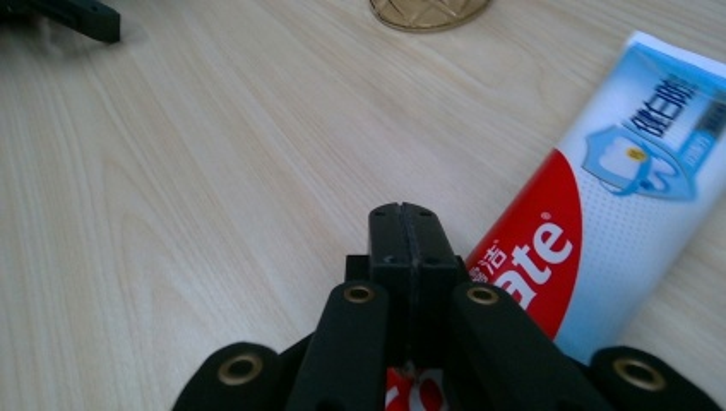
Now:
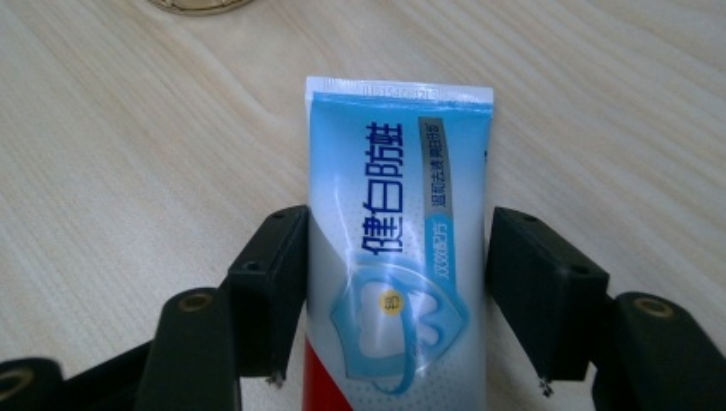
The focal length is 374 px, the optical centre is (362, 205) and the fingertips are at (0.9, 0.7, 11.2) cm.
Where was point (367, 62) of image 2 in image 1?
[564, 54]
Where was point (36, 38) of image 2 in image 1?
[311, 50]
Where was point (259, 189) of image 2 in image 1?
[486, 135]
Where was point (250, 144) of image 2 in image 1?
[476, 107]
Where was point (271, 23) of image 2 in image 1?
[482, 34]
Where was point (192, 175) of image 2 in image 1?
[431, 127]
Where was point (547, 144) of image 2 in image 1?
out of view
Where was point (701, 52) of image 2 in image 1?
out of view
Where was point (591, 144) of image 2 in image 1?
out of view
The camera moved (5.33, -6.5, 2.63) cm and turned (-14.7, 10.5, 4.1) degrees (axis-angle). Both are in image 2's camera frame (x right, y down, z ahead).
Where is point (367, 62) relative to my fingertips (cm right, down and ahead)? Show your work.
In image 1: (564, 54)
Lens distortion: small
With the camera's turn undone = (564, 54) rotated by (14.7, -10.5, -4.1) degrees = (490, -68)
Parallax in y = -68 − 62 = -130 px
Pixels from centre = -68 − 205 = -273 px
Depth = (focal length × move down − pixels from centre × move ahead) ÷ parallax = (374 × (-6.5) − (-273) × 2.63) ÷ (-130) = (-2431 − (-717.99)) ÷ (-130) = -1713.01 ÷ (-130) = 13.2 cm
Right of the camera = (x − centre x) × depth ÷ focal length = (367 − 362) × 13.2 ÷ 374 = 0.2 cm
Down from the camera = (y − centre y) × depth ÷ focal length = (62 − 205) × 13.2 ÷ 374 = -5.0 cm
Offset = (right, down, depth) − fingertips = (0.2, -5.0, 13.2) − (0.9, 0.7, 11.2) = (-0.7, -5.7, 2.0) cm
If I closed now, would that point be between the fingertips? no
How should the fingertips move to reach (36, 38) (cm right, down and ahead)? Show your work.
In image 1: (311, 50)
Lens distortion: small
With the camera's turn undone = (311, 50) rotated by (14.7, -10.5, -4.1) degrees = (206, -83)
Parallax in x = 206 − 36 = 170 px
Pixels from centre = 206 − 362 = -156 px
Depth = (focal length × move right − pixels from centre × move ahead) ÷ parallax = (374 × 5.33 − (-156) × 2.63) ÷ 170 = (1993.42 − (-410.28)) ÷ 170 = 2403.7 ÷ 170 = 14.1 cm
Right of the camera = (x − centre x) × depth ÷ focal length = (36 − 362) × 14.1 ÷ 374 = -12.3 cm
Down from the camera = (y − centre y) × depth ÷ focal length = (38 − 205) × 14.1 ÷ 374 = -6.3 cm
Offset = (right, down, depth) − fingertips = (-12.3, -6.3, 14.1) − (0.9, 0.7, 11.2) = (-13.2, -7.0, 2.9) cm
If I closed now, would that point be between the fingertips? no
